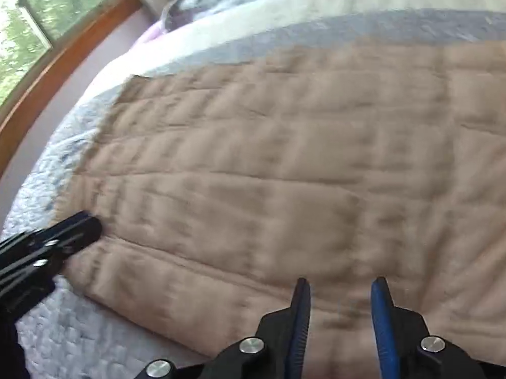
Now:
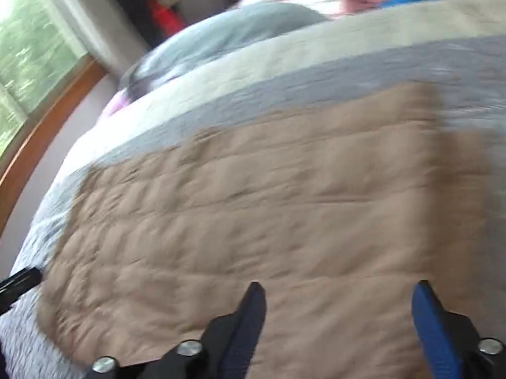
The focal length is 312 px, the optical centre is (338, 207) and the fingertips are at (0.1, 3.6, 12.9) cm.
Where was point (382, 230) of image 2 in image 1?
out of view
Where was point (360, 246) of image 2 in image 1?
out of view
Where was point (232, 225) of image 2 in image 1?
[350, 133]
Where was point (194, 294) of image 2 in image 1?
[291, 204]
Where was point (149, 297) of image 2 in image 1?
[217, 208]
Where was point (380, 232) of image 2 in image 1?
out of view
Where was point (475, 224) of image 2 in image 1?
out of view
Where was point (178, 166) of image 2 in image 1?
[261, 74]
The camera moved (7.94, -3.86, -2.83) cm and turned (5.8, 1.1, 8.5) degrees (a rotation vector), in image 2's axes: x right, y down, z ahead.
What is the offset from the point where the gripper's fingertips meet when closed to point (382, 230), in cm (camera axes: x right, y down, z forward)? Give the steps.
In image 1: out of view, so can't triangulate
Estimated depth ≈ 20.7 cm
Right of the camera = (x - centre x) * depth / focal length = (382 - 338) * 20.7 / 312 = 2.9 cm
Down from the camera = (y - centre y) * depth / focal length = (230 - 207) * 20.7 / 312 = 1.5 cm
Offset = (right, down, depth) - fingertips = (2.9, 1.5, 20.7) - (0.1, 3.6, 12.9) = (2.8, -2.1, 7.8) cm
Is that point where the fingertips would close? no
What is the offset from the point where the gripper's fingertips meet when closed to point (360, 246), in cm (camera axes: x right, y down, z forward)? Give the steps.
In image 1: out of view, so can't triangulate
Estimated depth ≈ 20.7 cm
Right of the camera = (x - centre x) * depth / focal length = (360 - 338) * 20.7 / 312 = 1.5 cm
Down from the camera = (y - centre y) * depth / focal length = (246 - 207) * 20.7 / 312 = 2.6 cm
Offset = (right, down, depth) - fingertips = (1.5, 2.6, 20.7) - (0.1, 3.6, 12.9) = (1.4, -1.0, 7.8) cm
Is that point where the fingertips would close? no
